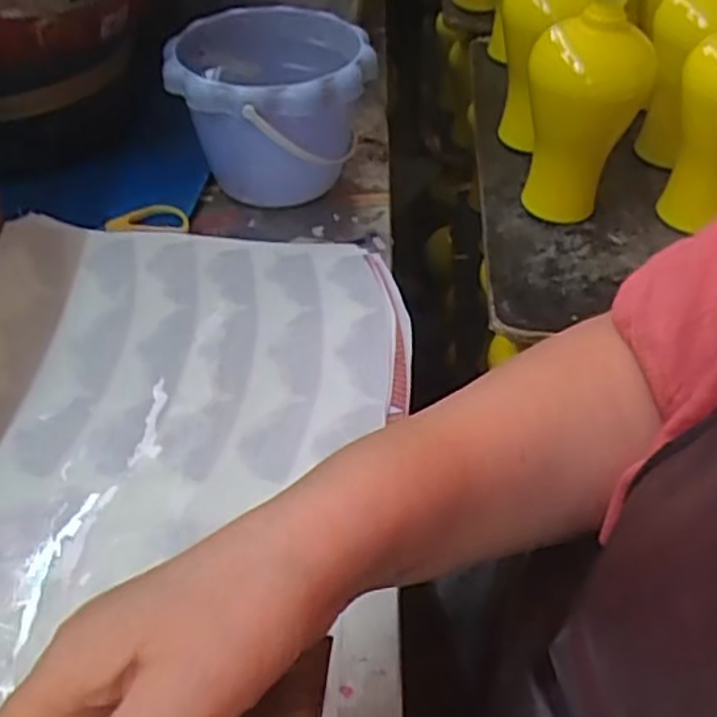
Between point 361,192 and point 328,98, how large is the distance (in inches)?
4.77

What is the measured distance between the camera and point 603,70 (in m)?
0.641

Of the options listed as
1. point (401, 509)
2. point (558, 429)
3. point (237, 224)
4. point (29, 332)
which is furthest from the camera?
point (237, 224)

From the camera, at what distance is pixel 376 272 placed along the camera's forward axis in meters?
0.565

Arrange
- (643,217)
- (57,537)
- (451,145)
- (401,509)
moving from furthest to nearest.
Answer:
(451,145), (643,217), (57,537), (401,509)

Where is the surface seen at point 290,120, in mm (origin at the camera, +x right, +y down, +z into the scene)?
(-48, -166, 530)

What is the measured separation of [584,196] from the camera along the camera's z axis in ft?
2.339

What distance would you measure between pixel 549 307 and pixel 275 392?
28.6 cm

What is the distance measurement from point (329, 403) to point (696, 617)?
0.928 feet

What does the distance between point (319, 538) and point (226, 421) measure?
0.217m

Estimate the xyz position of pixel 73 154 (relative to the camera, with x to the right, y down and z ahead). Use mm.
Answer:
(-244, -174, 642)

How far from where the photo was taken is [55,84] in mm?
572

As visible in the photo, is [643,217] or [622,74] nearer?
[622,74]

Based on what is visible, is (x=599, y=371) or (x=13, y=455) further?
(x=13, y=455)

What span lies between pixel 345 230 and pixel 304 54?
0.514 ft

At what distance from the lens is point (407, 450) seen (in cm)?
27.9

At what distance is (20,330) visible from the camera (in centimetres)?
47.8

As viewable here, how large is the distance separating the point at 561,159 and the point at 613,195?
0.183 meters

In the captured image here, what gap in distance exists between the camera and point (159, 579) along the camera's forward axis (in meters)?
0.238

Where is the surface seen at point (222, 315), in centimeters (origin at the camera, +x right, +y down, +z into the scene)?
(-9.3, -3.0, 51.9)

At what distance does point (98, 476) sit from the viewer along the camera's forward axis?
1.373 ft

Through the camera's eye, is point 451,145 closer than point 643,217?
No

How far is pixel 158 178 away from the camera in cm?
70.1
